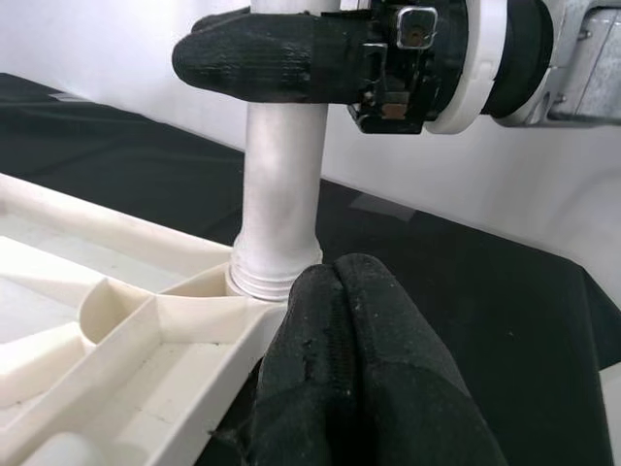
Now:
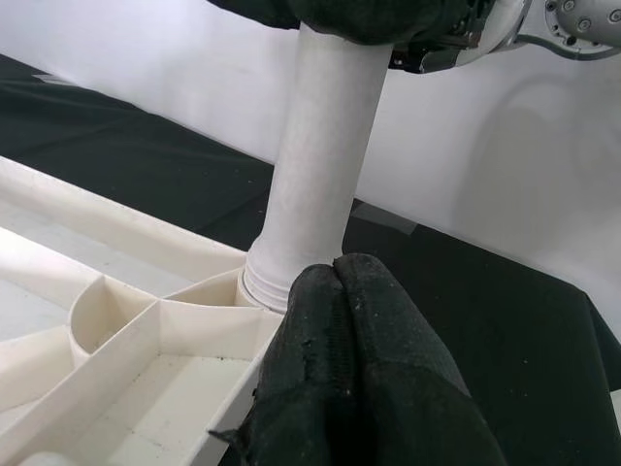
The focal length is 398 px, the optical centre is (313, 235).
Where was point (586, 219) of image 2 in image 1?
[582, 195]
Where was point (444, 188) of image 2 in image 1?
[440, 174]
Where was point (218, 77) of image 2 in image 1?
hidden
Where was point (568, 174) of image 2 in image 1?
[560, 151]
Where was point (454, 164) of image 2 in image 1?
[447, 149]
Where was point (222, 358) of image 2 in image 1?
[217, 344]
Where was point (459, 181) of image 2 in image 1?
[453, 165]
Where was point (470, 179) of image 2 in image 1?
[464, 163]
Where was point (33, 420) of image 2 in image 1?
[50, 400]
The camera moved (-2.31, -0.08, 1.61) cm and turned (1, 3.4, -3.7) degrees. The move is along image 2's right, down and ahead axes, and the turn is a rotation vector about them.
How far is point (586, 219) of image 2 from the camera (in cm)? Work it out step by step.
Same point in image 1: (582, 195)
Lens distortion: small
Without the rotation = (582, 195) rotated by (-1, -3.4, 3.7) degrees = (550, 219)
Parallax in x = 550 - 586 = -36 px
Pixels from centre = 550 - 313 = 237 px
Depth = (focal length × move right - pixels from centre × move ahead) / parallax = (398 × (-2.31) - 237 × 1.61) / (-36) = (-919.38 - 381.57) / (-36) = -1300.95 / (-36) = 36.1 cm
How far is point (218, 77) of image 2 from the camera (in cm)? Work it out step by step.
Same point in image 1: hidden, so can't triangulate
Depth ≈ 47.0 cm
